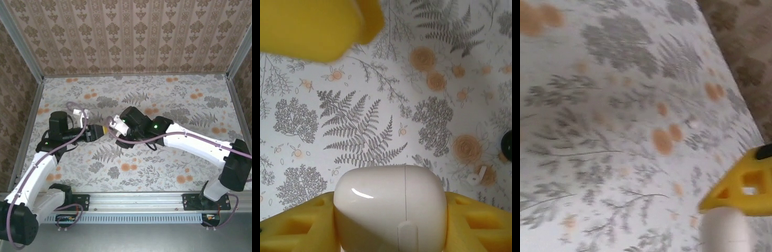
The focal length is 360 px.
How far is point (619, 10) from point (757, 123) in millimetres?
435

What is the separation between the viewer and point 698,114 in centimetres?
58.7

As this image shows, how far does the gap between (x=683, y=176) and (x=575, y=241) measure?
0.204m

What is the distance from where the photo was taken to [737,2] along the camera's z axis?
2.631 feet

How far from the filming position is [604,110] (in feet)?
1.402

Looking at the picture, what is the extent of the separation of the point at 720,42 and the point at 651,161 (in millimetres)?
488

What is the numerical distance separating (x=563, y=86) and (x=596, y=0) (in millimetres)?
175

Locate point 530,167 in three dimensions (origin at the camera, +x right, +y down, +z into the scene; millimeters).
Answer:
(-102, 38, 323)

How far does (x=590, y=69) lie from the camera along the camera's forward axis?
1.439 ft

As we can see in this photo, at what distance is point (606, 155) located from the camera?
1.306 ft

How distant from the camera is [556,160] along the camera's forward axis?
0.346 metres

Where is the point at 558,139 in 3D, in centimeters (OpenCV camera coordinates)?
(-8.6, 1.4, 35.9)

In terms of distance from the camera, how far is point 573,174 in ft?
1.160

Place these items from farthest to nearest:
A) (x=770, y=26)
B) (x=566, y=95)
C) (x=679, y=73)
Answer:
1. (x=770, y=26)
2. (x=679, y=73)
3. (x=566, y=95)

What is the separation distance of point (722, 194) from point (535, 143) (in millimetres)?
230

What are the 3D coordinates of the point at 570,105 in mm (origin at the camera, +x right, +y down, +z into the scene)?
(-80, -21, 390)

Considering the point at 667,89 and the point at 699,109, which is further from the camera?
the point at 699,109

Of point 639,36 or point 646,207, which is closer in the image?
point 646,207

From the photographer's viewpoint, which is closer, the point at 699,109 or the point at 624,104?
the point at 624,104

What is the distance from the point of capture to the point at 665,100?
1.754 feet

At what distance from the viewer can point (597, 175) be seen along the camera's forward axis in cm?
37.6

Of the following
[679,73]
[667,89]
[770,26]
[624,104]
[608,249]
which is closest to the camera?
[608,249]

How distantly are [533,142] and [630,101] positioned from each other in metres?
0.164
